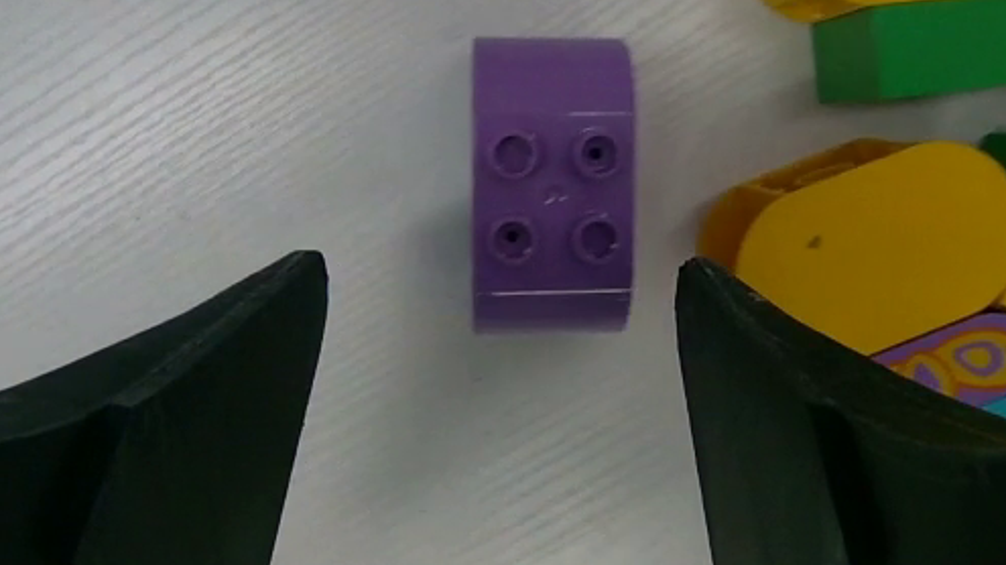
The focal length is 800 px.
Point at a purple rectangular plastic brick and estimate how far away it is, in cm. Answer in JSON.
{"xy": [553, 98], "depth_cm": 15.2}
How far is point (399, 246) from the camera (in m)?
0.188
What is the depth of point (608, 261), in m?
0.152
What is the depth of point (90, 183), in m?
0.182
